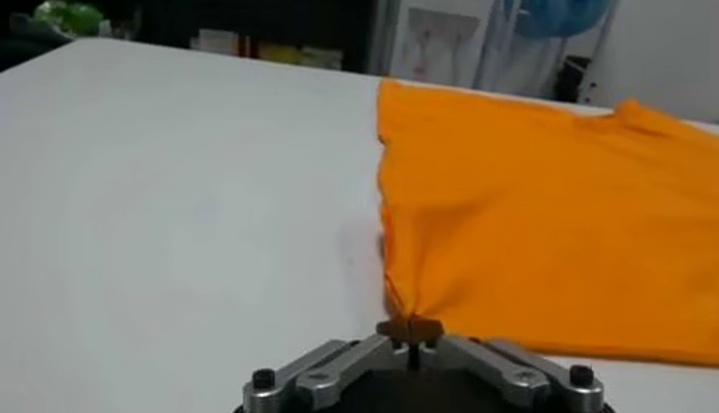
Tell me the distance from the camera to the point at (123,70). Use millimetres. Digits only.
506

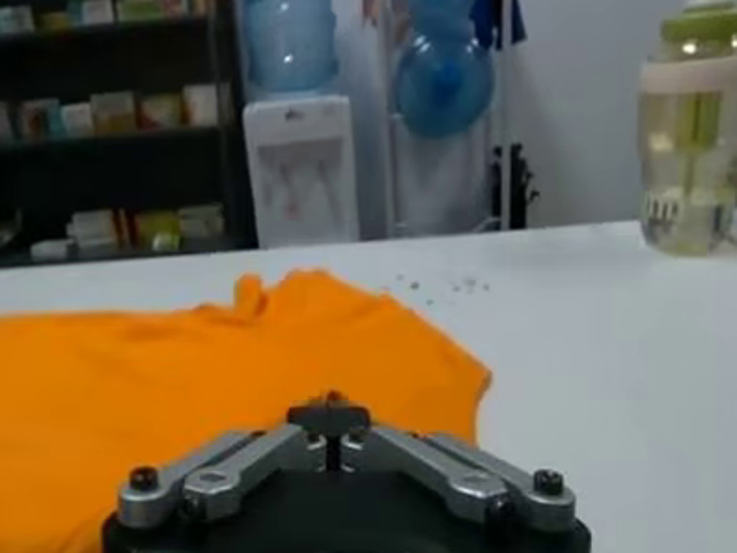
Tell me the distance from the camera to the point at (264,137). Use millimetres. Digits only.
1667

